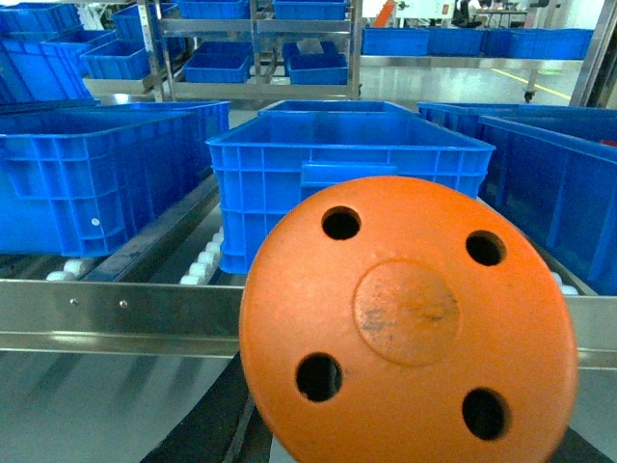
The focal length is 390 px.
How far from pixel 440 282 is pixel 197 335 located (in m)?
0.396

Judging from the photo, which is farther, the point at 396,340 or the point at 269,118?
the point at 269,118

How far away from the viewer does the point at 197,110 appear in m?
0.921

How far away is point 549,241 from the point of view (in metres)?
0.555

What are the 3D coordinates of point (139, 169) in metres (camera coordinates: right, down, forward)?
(-0.269, -0.107, 0.587)

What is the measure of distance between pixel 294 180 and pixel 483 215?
13.32 inches

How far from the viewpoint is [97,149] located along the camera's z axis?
0.477m

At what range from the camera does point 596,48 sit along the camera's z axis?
1033mm

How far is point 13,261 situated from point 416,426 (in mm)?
663

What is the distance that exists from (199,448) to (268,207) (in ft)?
1.219

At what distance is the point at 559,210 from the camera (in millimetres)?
533

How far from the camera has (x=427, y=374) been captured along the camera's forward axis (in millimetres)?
70

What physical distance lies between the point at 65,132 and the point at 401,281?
0.979 meters

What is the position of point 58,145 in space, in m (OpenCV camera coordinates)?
(-0.294, -0.107, 0.437)

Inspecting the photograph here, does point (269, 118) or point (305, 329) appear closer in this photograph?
point (305, 329)

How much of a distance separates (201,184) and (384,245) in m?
0.784

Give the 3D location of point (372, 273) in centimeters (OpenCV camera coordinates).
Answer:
(1.1, 0.7, 7.7)

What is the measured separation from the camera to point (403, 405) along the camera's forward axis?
0.223ft

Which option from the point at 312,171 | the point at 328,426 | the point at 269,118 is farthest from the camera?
the point at 269,118

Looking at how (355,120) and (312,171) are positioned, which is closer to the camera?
(312,171)

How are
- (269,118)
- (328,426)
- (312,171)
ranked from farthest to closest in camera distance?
(269,118)
(312,171)
(328,426)

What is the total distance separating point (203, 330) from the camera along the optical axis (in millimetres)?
424

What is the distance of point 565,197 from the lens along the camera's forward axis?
0.523 meters
